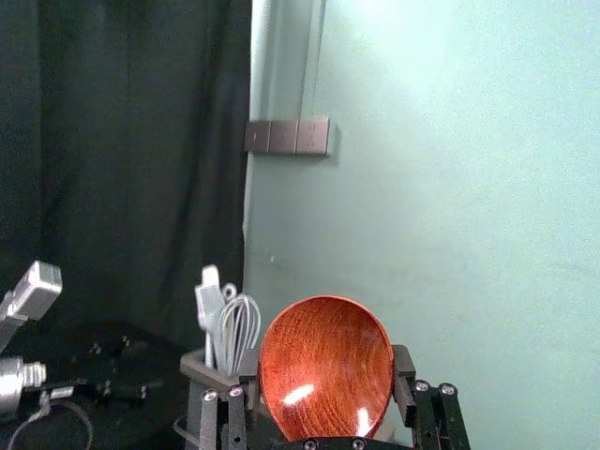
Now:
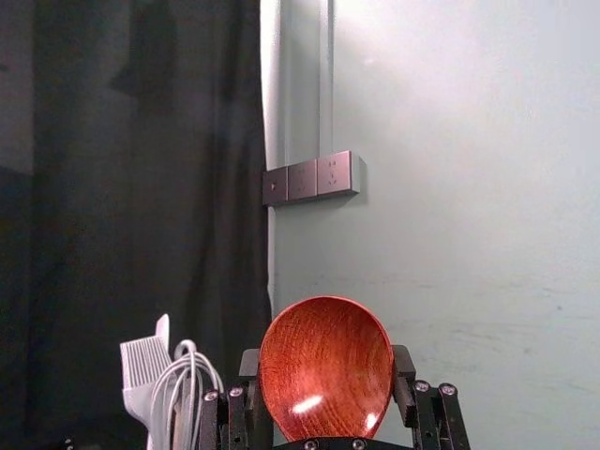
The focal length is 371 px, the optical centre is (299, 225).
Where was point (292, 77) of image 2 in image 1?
[283, 30]
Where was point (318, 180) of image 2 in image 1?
[297, 140]
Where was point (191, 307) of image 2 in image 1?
[177, 236]
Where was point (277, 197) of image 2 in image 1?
[258, 147]
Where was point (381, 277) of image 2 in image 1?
[340, 228]
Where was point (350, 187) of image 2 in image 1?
[325, 152]
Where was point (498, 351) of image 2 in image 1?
[418, 292]
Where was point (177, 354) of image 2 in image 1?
[224, 294]
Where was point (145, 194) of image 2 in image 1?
[140, 133]
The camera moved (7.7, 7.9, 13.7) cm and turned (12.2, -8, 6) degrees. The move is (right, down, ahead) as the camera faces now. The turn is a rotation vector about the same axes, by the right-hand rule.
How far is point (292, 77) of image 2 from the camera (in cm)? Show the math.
Same point in image 1: (283, 30)
Lens distortion: small
Without the rotation = (283, 30) rotated by (-12.2, 8, -6) degrees = (319, 122)
Disparity in y = 122 - 77 = 45 px
Pixels from centre = 122 - 225 = -103 px
Depth = (focal length * move down - pixels from centre * move ahead) / disparity = (371 * 7.9 - (-103) * 13.7) / 45 = (2930.9 - (-1411.1)) / 45 = 4342 / 45 = 96.5 cm
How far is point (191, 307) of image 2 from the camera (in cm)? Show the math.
Same point in image 1: (177, 236)
Lens distortion: small
Without the rotation = (177, 236) rotated by (-12.2, 8, -6) degrees = (235, 325)
Disparity in x = 235 - 191 = 44 px
Pixels from centre = 235 - 299 = -64 px
Depth = (focal length * move right - pixels from centre * move ahead) / disparity = (371 * 7.7 - (-64) * 13.7) / 44 = (2856.7 - (-876.8)) / 44 = 3733.5 / 44 = 84.9 cm
